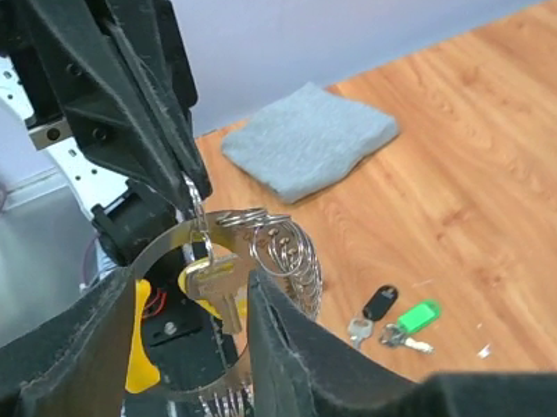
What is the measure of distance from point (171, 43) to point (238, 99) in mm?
686

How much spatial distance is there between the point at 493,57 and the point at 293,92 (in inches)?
11.52

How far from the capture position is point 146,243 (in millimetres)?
563

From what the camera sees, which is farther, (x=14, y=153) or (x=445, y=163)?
(x=14, y=153)

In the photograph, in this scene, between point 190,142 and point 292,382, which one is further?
point 190,142

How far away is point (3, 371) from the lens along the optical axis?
7.3cm

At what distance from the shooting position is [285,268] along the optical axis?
212 millimetres

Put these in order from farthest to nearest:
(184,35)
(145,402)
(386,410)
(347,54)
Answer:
(347,54) > (184,35) > (145,402) > (386,410)

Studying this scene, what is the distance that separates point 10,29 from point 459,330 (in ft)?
1.613

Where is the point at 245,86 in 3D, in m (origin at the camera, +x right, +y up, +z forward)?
(-0.057, 0.200, 0.893)

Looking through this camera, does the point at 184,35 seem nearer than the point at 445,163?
No

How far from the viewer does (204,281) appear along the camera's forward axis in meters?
0.197

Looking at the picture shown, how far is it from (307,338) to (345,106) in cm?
72.6

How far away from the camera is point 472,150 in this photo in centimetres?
71.5

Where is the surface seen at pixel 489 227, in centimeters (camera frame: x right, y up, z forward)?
(23.2, -2.1, 63.2)

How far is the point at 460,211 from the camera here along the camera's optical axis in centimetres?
65.5

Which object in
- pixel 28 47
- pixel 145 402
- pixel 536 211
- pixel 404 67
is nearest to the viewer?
pixel 28 47

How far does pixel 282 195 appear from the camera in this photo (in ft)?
2.302

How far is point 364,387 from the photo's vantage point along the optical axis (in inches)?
2.91

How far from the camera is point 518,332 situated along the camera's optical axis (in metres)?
0.544

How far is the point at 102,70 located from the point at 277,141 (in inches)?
23.46

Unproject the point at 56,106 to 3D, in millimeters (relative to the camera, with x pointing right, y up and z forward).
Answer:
(-100, 46, 232)
